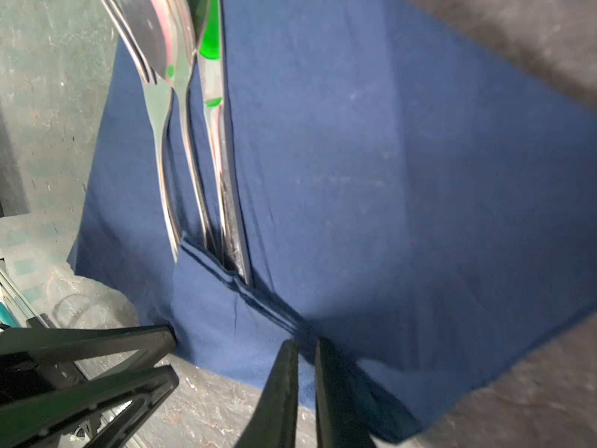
Going straight from the surface at (x=274, y=223) to the surface at (x=211, y=251) covers 0.041 meters.
The surface at (x=211, y=251) and the surface at (x=98, y=227) differ in depth, and the closer of them is the surface at (x=211, y=251).
Between the surface at (x=266, y=254) and the surface at (x=175, y=300), the one that lies farther from the camera is the surface at (x=175, y=300).
Measured point to point, the surface at (x=187, y=43) and the surface at (x=175, y=300) are 0.115 meters apart.
A string stretched from the surface at (x=324, y=349) to the surface at (x=266, y=254) would measure 0.038 meters.
